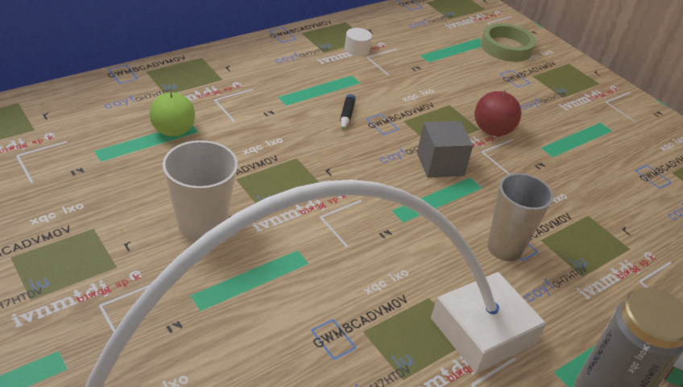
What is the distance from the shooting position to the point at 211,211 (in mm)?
842

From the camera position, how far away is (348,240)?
90.9cm

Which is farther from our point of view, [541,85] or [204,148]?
[541,85]

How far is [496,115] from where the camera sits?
1.069m

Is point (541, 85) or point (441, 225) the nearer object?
point (441, 225)

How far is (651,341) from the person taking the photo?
25.88 inches

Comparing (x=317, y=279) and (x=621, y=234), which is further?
(x=621, y=234)

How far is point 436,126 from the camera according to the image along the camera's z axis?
1.017 metres

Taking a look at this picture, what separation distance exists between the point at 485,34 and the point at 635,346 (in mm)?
772

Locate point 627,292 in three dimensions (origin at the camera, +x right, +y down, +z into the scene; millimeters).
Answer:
(359, 124, 895)

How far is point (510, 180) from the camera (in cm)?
88.5

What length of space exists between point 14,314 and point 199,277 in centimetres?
20.0

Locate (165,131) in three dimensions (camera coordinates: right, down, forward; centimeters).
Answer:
(-24.7, -8.6, 100.0)

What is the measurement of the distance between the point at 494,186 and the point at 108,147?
546 millimetres

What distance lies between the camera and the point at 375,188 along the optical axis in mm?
535

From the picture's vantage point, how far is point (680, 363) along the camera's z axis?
2.547 ft

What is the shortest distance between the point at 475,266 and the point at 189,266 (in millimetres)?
337

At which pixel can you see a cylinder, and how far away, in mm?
(358, 41), 1228 mm
